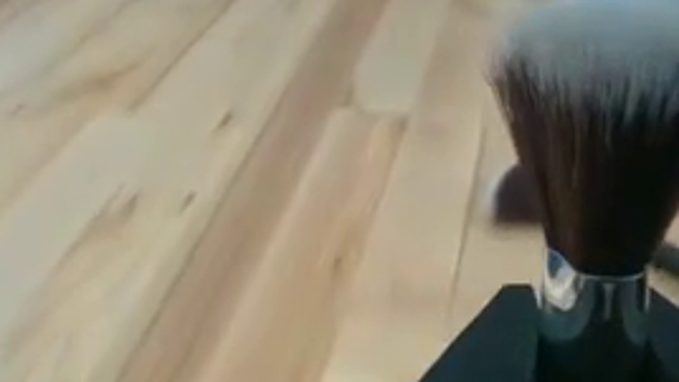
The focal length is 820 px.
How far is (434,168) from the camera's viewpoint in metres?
0.45

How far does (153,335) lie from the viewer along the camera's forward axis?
0.36m

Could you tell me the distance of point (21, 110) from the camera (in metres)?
0.52

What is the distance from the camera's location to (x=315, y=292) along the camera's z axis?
0.37 m

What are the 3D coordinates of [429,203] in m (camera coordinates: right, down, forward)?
(0.047, 0.007, 0.423)

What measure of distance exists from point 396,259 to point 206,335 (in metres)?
0.09

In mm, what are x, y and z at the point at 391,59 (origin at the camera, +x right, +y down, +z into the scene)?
(37, -89, 558)

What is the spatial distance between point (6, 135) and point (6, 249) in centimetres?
10.6

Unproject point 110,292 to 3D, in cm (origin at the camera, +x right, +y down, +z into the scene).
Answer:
(-9.6, 4.4, 38.2)

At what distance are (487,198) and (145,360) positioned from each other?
0.596 feet

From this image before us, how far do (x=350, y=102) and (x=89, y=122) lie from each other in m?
0.15

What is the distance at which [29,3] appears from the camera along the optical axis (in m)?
0.65

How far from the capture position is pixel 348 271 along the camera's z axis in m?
0.38

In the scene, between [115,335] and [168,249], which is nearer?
[115,335]

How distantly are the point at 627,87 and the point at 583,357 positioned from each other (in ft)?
0.10

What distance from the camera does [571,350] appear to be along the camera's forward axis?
8.3 centimetres

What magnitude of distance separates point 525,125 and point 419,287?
299mm

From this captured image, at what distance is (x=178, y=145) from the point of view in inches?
18.86

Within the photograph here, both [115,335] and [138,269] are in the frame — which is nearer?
[115,335]

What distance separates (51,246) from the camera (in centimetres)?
41.0
